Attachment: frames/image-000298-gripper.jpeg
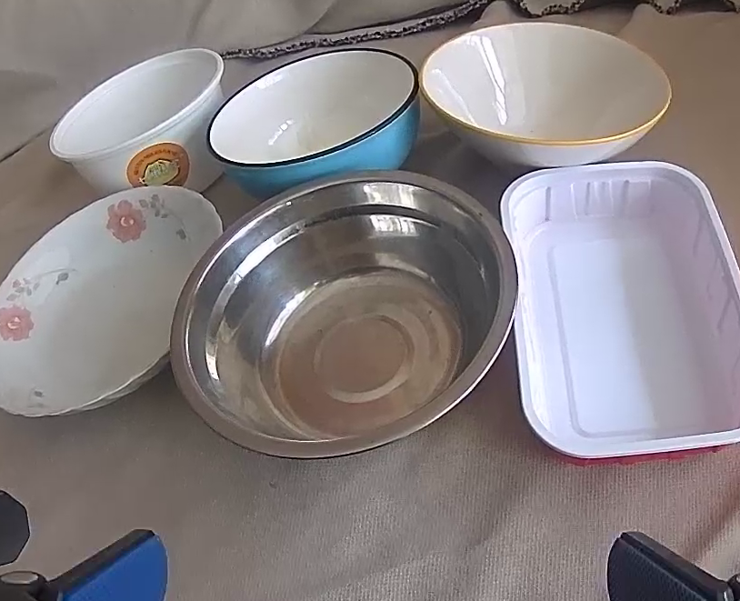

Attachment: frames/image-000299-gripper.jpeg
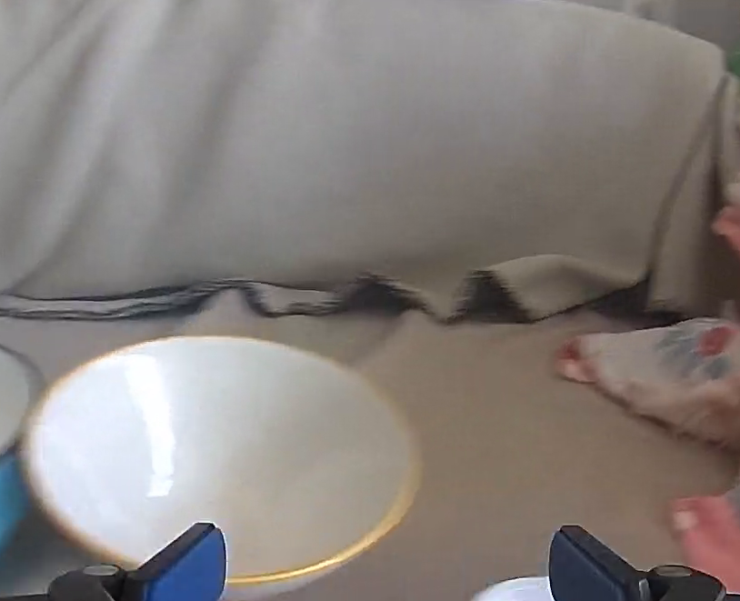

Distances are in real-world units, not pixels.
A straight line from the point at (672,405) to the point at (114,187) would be 0.438 m long.
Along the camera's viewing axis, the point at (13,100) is 0.477 m out.
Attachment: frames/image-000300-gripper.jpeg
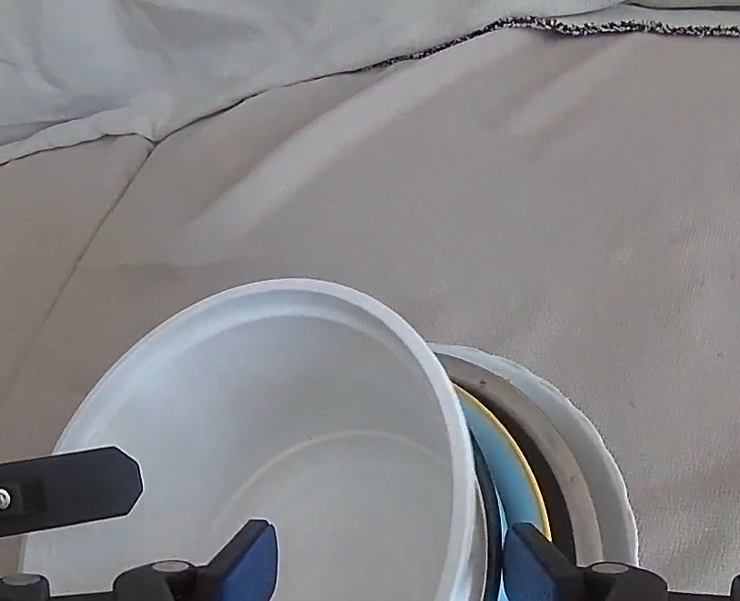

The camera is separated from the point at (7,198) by 0.716 m.
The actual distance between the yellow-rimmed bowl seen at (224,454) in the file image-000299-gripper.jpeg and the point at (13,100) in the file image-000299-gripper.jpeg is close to 0.371 m.
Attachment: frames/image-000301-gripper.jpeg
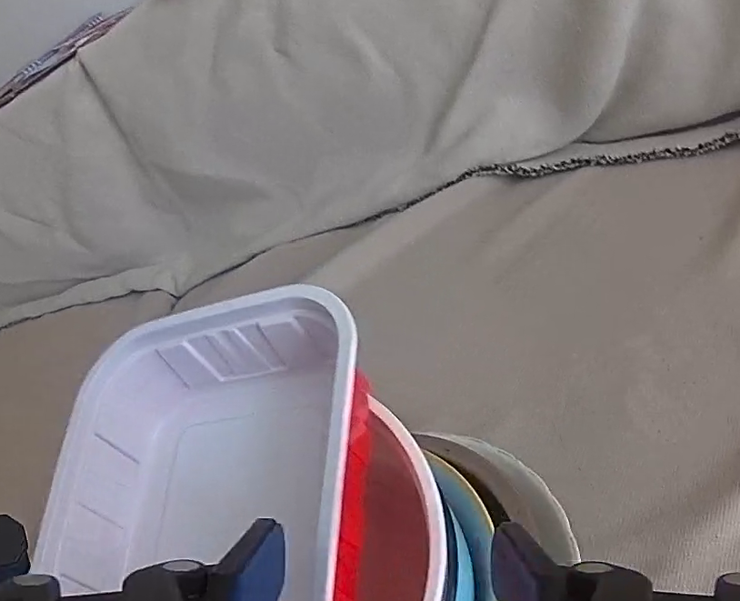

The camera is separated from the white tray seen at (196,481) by 0.235 m.
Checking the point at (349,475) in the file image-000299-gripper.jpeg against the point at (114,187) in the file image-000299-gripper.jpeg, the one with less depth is the point at (349,475) in the file image-000299-gripper.jpeg.
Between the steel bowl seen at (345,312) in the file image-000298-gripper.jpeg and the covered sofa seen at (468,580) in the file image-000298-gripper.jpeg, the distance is 0.167 m.
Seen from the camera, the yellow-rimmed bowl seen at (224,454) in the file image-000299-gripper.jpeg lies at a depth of 0.293 m.
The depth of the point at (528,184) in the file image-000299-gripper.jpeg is 0.565 m.
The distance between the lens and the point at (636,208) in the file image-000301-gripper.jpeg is 0.453 m.
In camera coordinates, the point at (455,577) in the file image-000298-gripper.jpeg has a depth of 0.280 m.
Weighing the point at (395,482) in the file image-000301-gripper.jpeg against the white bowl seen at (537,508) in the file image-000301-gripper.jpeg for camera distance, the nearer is the point at (395,482) in the file image-000301-gripper.jpeg.
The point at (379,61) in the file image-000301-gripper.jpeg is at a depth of 0.572 m.
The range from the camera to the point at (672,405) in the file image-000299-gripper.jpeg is 0.395 m.
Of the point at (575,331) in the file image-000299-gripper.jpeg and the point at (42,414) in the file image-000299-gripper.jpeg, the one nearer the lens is the point at (42,414) in the file image-000299-gripper.jpeg.
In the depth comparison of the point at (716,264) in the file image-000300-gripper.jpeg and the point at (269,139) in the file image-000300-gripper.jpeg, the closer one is the point at (716,264) in the file image-000300-gripper.jpeg.
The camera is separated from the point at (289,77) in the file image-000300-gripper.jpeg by 0.567 m.
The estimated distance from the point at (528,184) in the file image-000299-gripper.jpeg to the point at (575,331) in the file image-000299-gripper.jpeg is 0.137 m.
